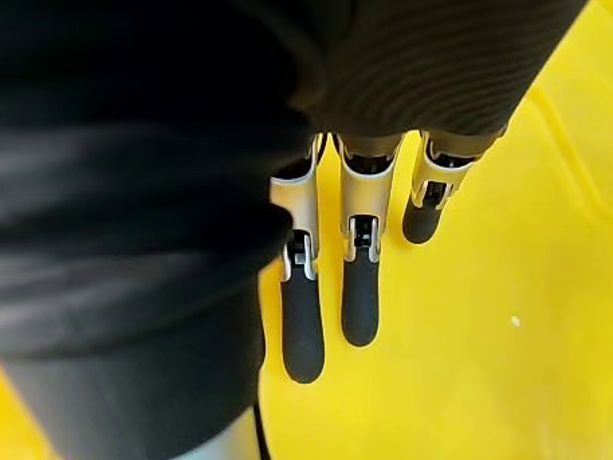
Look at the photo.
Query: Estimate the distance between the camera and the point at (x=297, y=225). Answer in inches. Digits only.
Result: 5
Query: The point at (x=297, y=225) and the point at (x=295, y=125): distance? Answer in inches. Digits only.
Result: 3
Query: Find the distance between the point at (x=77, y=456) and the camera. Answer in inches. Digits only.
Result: 2
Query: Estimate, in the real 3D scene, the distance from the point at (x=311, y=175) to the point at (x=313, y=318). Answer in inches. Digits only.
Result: 2
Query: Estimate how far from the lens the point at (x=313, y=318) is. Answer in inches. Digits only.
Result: 6
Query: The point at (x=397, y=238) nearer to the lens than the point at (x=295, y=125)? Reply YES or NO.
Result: NO.
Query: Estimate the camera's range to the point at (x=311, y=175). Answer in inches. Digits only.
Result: 5
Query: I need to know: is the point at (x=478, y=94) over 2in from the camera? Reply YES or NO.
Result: YES.
